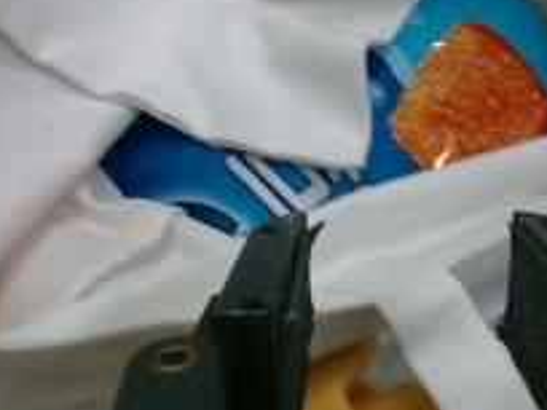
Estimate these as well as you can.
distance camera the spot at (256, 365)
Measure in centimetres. approx. 7.4 cm
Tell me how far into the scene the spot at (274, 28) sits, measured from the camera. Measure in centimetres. approx. 25.3 cm
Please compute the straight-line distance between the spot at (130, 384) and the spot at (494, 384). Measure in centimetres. approx. 9.7 cm
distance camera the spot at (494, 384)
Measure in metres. approx. 0.132 m
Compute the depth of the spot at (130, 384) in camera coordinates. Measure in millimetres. approx. 67 mm
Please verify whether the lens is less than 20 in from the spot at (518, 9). yes
